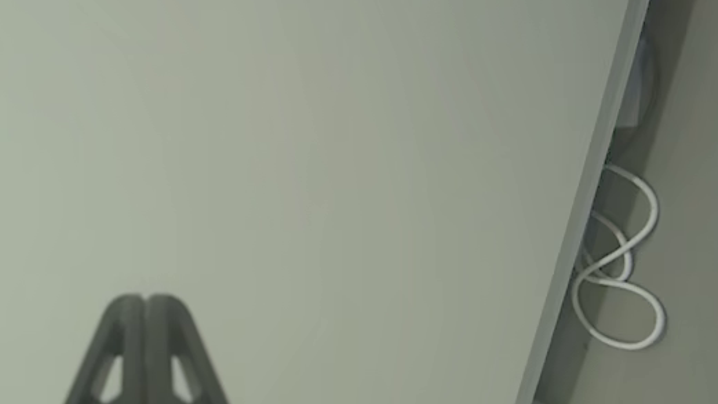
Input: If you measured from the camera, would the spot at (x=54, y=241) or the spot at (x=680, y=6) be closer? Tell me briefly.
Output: The spot at (x=54, y=241) is the nearer one.
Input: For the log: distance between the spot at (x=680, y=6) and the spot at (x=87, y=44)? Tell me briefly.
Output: Around 0.604 meters.
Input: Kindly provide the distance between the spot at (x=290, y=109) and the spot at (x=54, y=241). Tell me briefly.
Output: Roughly 0.292 meters in a straight line.
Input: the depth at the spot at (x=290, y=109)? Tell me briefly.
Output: It's 0.709 meters away.
